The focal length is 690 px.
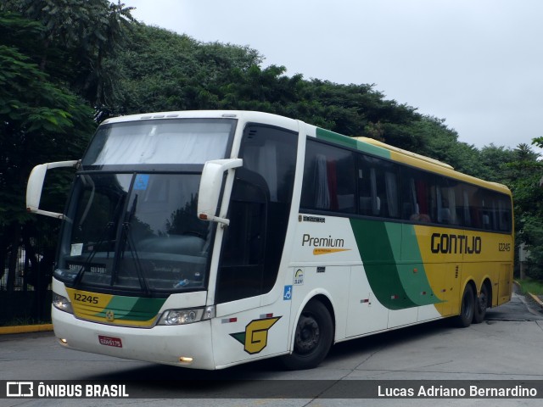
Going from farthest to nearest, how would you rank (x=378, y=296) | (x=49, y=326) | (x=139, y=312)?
1. (x=49, y=326)
2. (x=378, y=296)
3. (x=139, y=312)

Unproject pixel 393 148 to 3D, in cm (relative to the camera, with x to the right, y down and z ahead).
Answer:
(222, -100, 1248)

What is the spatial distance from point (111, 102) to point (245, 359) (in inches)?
444

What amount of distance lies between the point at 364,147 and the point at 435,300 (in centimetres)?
420

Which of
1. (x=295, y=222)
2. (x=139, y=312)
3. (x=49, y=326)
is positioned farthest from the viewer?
(x=49, y=326)

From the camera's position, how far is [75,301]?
829cm

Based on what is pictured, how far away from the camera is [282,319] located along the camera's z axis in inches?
348

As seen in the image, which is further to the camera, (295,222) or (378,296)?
(378,296)

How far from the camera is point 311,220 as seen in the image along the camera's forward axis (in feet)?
31.5

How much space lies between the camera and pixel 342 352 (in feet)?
38.2

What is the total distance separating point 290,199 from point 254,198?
0.79m

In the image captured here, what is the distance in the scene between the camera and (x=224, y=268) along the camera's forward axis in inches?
309

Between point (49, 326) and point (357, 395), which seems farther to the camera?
point (49, 326)

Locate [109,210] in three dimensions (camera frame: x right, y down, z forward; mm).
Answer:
(-1956, 87, 8258)

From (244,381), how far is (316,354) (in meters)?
1.40

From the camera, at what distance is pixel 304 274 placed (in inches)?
371

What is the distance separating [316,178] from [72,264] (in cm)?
356

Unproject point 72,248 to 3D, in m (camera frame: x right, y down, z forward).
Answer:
(-2.47, 0.56, 8.52)

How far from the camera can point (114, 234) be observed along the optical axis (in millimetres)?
8055

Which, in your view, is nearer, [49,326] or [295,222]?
[295,222]

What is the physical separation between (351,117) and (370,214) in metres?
25.5

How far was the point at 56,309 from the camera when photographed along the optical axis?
8.52 metres

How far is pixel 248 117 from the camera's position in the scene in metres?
8.44
